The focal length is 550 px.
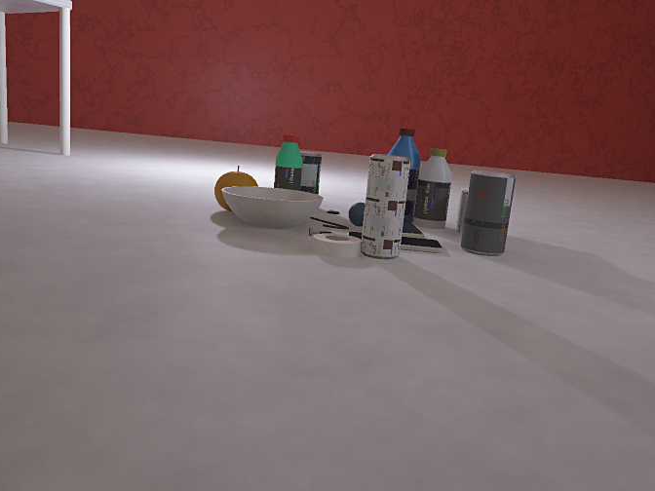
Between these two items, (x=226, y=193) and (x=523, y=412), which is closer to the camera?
(x=523, y=412)

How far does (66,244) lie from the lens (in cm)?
65.6

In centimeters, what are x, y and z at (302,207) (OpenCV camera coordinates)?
(-3.7, -5.7, 83.9)

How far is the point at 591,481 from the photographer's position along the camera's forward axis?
0.270 meters

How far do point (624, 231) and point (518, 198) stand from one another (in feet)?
1.975

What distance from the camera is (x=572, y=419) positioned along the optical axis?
1.090ft

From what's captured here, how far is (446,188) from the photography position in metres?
1.005

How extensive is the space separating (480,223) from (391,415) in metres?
0.531

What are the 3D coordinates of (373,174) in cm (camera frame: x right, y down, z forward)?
(5.9, -9.1, 70.8)

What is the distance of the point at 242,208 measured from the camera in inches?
32.97

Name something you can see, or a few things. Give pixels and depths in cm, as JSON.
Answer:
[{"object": "can", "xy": [385, 206], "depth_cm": 70.6}, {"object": "bottle", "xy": [433, 192], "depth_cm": 100.0}, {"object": "bowl", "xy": [271, 209], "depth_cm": 82.3}]

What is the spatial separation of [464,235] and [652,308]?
28.7 centimetres

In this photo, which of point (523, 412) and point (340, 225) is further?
point (340, 225)

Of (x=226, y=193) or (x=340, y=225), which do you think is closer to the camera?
(x=226, y=193)

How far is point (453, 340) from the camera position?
450 millimetres

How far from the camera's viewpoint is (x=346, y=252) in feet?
2.335

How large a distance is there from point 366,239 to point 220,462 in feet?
1.591

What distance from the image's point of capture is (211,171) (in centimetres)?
168.8
